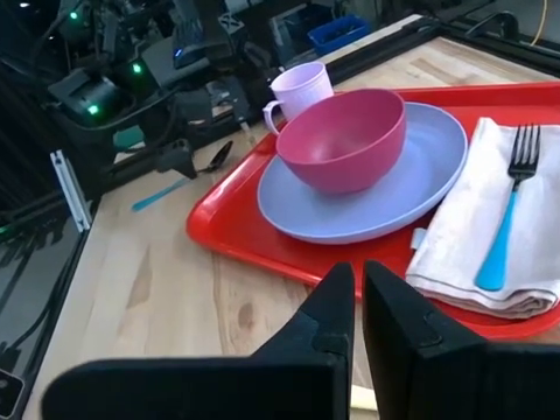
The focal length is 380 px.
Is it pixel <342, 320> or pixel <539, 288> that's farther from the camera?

pixel <539, 288>

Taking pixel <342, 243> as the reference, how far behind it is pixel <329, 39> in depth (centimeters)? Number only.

276.3

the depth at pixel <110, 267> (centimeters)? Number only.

54.8

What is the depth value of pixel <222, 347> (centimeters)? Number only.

36.4

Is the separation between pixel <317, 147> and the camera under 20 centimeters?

No.

